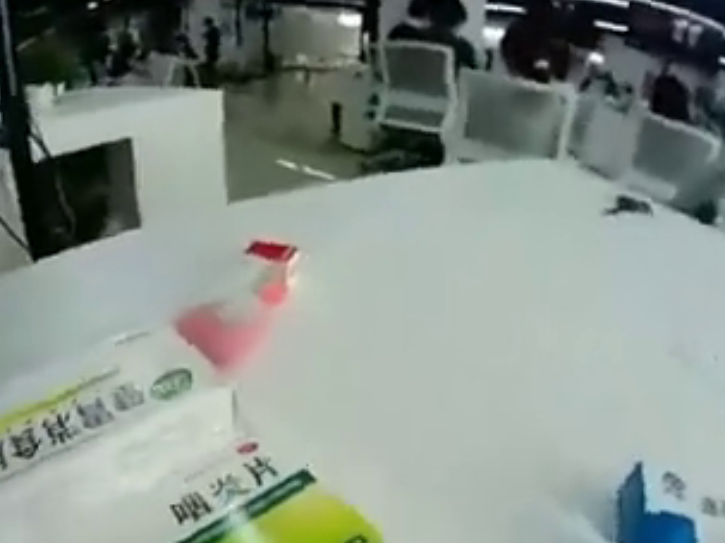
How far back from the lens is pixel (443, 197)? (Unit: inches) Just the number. 13.2
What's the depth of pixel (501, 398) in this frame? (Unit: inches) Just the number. 8.1
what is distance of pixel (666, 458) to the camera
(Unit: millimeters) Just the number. 195
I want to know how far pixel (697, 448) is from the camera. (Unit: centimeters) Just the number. 20.3
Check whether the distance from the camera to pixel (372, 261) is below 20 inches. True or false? true
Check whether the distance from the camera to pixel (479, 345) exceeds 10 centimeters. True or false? true
